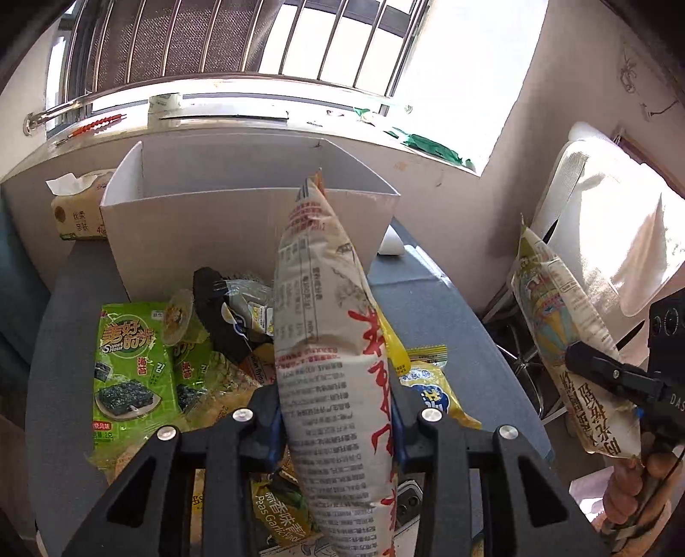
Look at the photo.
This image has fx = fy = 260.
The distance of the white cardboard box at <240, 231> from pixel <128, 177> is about 176 mm.
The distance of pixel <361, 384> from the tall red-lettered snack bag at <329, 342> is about 17 mm.
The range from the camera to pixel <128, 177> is 207 mm.
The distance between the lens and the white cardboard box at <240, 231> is 210 mm.
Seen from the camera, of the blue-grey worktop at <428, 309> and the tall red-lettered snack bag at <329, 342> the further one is the blue-grey worktop.
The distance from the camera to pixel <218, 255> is 218 mm.
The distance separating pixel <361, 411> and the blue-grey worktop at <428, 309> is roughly 278 mm.
